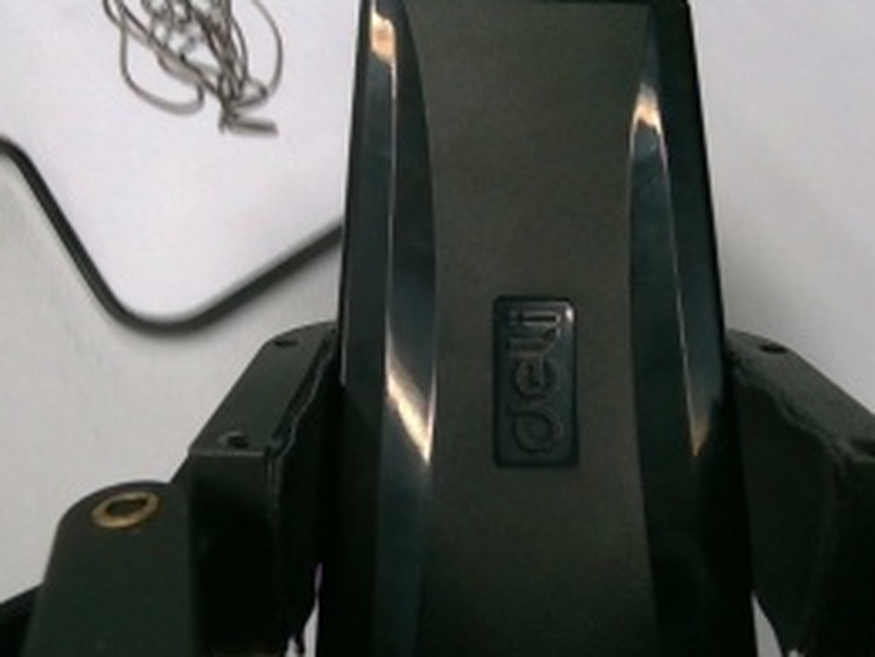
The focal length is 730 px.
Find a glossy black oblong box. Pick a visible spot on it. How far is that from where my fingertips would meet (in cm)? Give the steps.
Where the fingertips would meet: pixel (502, 363), depth: about 11.2 cm
Glossy black oblong box: pixel (538, 598), depth: about 7.3 cm
Ahead = object depth - fingertip depth = 7.3 - 11.2 = -3.9 cm
Right of the fingertips: about 0.0 cm
Down from the fingertips: about 2.1 cm
Distance = sqrt(ahead^2 + right^2 + down^2) = sqrt((-3.9)^2 + 0.0^2 + 2.1^2) = 4.4 cm
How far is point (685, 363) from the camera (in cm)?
7.9
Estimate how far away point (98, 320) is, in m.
0.174
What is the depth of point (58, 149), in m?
0.187
